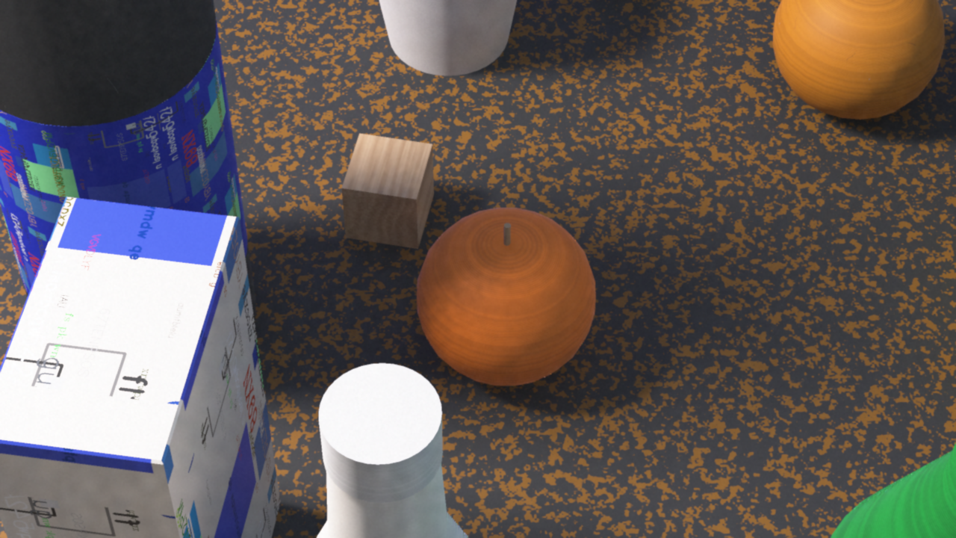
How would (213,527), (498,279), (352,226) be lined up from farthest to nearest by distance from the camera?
(352,226)
(498,279)
(213,527)

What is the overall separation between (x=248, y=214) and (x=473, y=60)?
12.7 centimetres

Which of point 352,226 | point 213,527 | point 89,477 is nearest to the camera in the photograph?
point 89,477

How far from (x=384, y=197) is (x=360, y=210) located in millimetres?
15

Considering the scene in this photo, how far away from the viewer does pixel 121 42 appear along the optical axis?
618mm

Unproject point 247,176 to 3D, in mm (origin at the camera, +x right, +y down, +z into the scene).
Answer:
(-99, -40, 835)

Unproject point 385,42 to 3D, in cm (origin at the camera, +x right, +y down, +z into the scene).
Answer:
(-4.2, -10.3, 88.7)

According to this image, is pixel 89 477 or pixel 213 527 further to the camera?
pixel 213 527

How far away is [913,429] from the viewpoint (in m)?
0.752

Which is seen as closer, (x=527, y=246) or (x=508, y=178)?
(x=527, y=246)

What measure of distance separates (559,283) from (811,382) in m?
0.116

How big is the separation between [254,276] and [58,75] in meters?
0.194

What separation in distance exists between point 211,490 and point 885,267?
0.324 metres

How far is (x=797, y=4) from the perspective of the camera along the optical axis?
823 millimetres

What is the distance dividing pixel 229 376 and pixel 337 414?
14.9 cm

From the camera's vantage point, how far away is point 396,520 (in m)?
0.486

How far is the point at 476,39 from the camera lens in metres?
0.855

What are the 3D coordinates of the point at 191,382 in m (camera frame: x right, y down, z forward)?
(-0.083, 0.033, 0.567)

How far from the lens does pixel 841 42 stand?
0.809 metres

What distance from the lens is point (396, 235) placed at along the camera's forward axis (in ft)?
2.641

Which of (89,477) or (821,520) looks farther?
(821,520)

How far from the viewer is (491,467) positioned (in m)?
0.740

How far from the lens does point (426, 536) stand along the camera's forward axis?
0.498 metres
